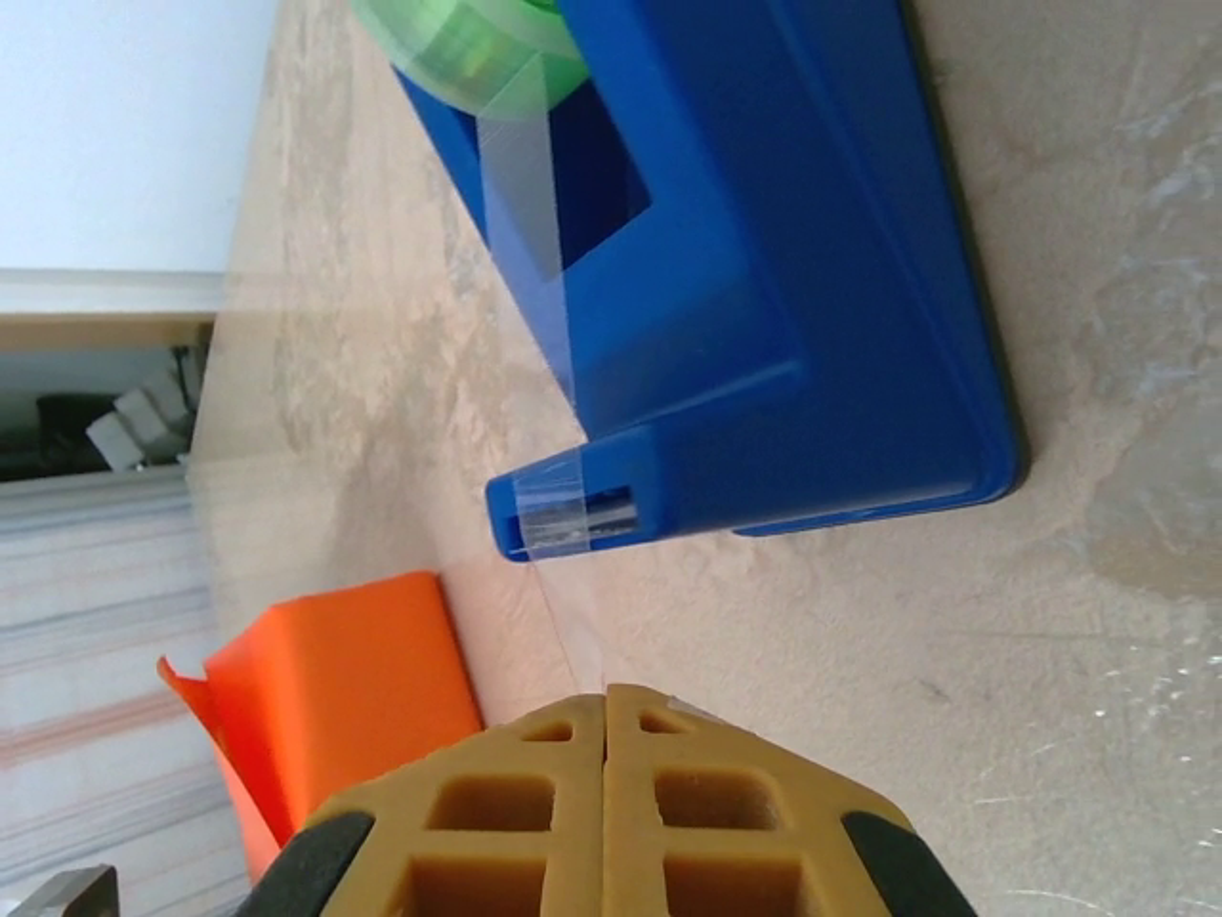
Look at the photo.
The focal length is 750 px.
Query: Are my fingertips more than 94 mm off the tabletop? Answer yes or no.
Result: no
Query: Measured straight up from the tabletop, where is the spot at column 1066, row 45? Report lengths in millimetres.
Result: 0 mm
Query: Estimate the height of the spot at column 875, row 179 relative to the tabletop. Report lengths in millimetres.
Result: 25 mm
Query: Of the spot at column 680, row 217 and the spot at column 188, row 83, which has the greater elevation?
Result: the spot at column 680, row 217
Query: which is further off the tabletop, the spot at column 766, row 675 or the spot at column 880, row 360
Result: the spot at column 880, row 360
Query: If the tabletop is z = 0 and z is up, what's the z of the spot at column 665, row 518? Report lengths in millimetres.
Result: 66 mm
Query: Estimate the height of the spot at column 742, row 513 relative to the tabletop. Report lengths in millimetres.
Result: 56 mm
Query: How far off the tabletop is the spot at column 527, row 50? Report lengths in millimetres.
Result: 63 mm
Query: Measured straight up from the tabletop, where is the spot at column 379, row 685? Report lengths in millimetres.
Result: 37 mm
